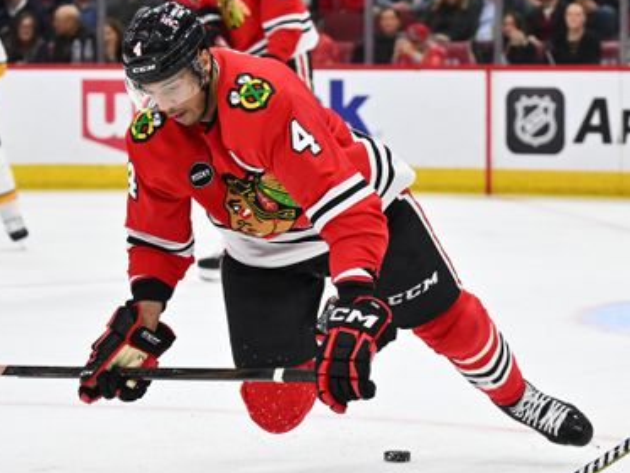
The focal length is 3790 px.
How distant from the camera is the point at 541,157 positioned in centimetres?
1936

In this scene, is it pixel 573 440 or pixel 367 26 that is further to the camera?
pixel 367 26

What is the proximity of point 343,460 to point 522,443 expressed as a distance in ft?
1.61

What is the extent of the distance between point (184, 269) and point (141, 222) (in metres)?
0.20

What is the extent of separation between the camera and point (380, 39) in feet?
65.2

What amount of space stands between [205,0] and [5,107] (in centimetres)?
716

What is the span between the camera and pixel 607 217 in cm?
1732

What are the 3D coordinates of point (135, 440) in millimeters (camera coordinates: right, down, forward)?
(-373, 425, 7932)

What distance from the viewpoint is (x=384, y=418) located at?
838 cm

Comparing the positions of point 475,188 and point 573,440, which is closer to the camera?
point 573,440

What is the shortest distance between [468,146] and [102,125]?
2035 millimetres

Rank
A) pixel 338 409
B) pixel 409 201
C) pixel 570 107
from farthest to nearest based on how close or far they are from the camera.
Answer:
1. pixel 570 107
2. pixel 409 201
3. pixel 338 409

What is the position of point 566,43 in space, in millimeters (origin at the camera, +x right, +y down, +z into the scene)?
(1275, -981, 19201)

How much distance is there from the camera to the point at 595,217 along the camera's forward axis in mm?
17325

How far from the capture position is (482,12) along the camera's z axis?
1961 cm

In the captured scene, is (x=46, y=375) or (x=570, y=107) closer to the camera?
(x=46, y=375)

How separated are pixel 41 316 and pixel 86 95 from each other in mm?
8638

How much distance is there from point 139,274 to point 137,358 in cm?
16

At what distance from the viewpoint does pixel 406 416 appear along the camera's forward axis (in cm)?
843

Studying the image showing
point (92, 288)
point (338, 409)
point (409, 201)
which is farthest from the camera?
point (92, 288)

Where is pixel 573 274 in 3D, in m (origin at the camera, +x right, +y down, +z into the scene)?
(0.91, 0.13, 13.40)

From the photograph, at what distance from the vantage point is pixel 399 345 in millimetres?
10311

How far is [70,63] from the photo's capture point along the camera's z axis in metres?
20.3
